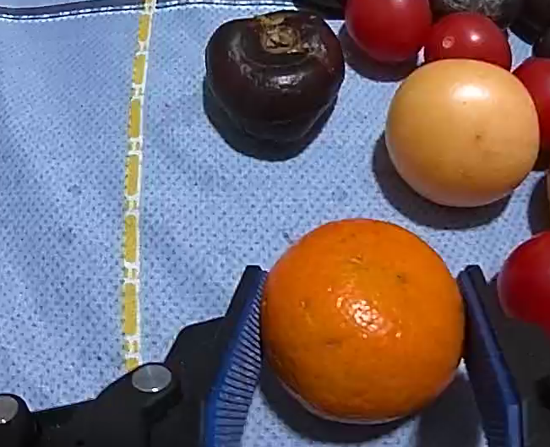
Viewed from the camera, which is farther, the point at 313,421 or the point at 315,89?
the point at 315,89

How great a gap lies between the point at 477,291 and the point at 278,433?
0.059m

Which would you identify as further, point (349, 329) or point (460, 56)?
point (460, 56)

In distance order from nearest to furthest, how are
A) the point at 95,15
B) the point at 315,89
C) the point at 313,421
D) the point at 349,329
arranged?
the point at 349,329 < the point at 313,421 < the point at 315,89 < the point at 95,15

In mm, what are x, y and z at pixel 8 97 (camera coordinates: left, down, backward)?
(98, -41, -167)

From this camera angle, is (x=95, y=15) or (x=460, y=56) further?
(x=95, y=15)

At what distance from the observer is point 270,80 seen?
14.2cm

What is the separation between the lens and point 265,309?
10.7 cm

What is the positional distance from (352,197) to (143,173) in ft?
0.208

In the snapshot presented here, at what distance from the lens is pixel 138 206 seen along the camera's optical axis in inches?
5.88

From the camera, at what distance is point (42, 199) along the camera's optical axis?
14.9 cm

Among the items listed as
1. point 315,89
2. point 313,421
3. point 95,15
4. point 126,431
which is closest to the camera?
point 126,431

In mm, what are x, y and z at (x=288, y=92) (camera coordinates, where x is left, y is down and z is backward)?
(-3, -36, -142)

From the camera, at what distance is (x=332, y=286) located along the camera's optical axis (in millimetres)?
99

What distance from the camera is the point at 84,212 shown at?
5.83 inches

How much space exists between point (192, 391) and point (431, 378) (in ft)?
0.152

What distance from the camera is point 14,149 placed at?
15.7cm

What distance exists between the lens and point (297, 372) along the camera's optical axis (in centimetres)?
9.9

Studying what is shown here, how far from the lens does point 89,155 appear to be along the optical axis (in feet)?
0.514

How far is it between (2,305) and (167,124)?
76mm

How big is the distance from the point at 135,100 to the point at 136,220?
4.3 cm

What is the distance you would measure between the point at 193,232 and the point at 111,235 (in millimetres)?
25

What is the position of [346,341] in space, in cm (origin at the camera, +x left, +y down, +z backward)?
(-1.3, 2.2, -9.4)
